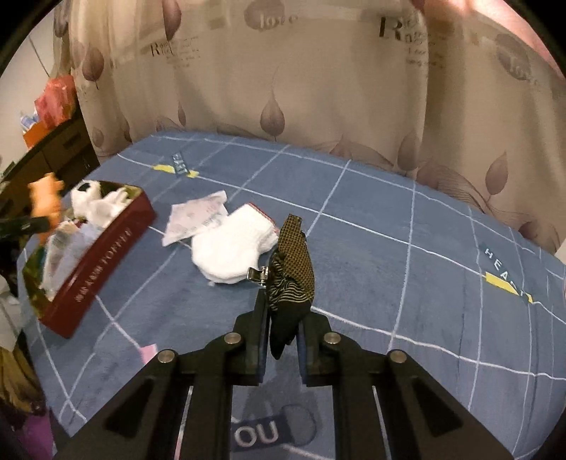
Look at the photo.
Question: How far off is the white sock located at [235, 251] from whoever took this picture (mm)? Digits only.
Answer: 203

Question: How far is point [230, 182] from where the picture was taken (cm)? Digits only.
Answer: 33.2

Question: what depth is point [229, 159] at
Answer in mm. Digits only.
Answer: 383

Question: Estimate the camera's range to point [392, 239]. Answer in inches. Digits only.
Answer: 9.8

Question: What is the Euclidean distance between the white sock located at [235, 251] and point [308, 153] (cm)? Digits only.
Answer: 27.1

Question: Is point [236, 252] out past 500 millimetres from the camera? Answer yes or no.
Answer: no

